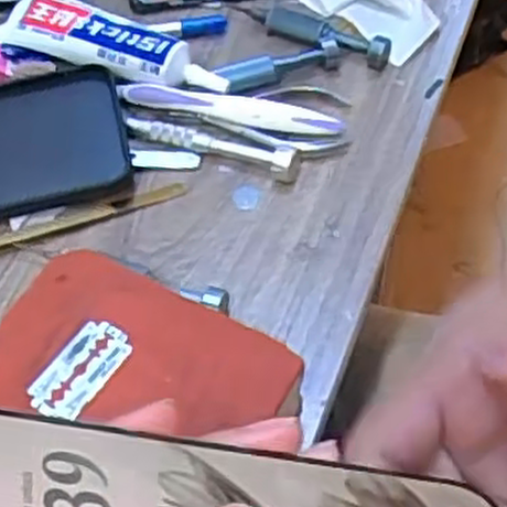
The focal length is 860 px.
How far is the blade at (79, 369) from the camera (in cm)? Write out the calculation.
Edges: (118, 327), (41, 414)
Actual size: about 4.4 cm
Size in pixels = sqrt((118 - 41)^2 + (414 - 327)^2) = 116 px
Depth = focal length * actual size / size in pixels = 860 * 4.4 / 116 = 32.6 cm
